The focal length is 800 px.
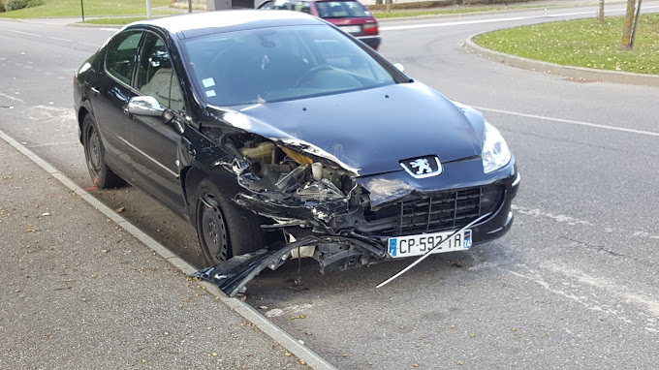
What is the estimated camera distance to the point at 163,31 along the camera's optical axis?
6266 millimetres

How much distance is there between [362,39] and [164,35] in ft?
41.5

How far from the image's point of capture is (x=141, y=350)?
4195 mm

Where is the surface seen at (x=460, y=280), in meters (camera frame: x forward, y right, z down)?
(5.17, 0.85, 0.62)

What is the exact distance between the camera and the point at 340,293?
5.05m

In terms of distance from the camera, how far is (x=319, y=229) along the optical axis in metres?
4.67

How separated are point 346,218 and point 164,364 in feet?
4.34

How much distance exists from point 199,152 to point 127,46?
209cm

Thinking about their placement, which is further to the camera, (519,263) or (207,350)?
(519,263)

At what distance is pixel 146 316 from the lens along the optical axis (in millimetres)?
4621

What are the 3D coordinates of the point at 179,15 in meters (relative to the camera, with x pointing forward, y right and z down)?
(6.82, -1.28, -1.44)

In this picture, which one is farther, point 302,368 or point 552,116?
point 552,116

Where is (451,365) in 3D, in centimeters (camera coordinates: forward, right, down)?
(404, 62, 91)

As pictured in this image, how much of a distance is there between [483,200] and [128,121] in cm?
302

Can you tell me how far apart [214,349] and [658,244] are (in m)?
3.31

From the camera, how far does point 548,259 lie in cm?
548

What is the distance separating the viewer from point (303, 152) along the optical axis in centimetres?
481

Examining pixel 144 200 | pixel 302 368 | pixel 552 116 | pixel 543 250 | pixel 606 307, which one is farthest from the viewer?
pixel 552 116

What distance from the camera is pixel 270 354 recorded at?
13.3 feet

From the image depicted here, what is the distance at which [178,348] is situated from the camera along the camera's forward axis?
4199 mm

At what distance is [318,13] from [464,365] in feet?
48.6

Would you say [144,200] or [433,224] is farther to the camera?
[144,200]

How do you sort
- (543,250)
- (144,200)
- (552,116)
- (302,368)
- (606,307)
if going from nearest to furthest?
(302,368) < (606,307) < (543,250) < (144,200) < (552,116)
